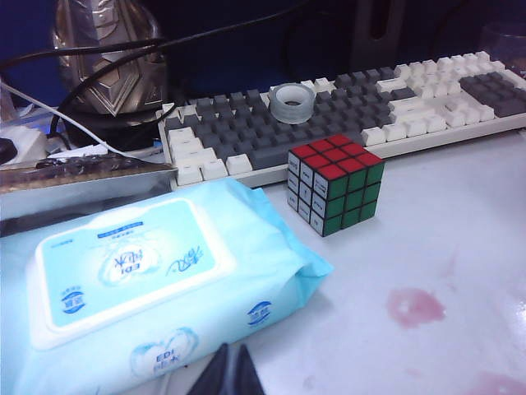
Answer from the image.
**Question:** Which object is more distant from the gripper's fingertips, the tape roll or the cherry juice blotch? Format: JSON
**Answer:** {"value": "tape roll"}

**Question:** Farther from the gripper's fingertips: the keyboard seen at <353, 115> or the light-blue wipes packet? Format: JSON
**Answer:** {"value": "keyboard"}

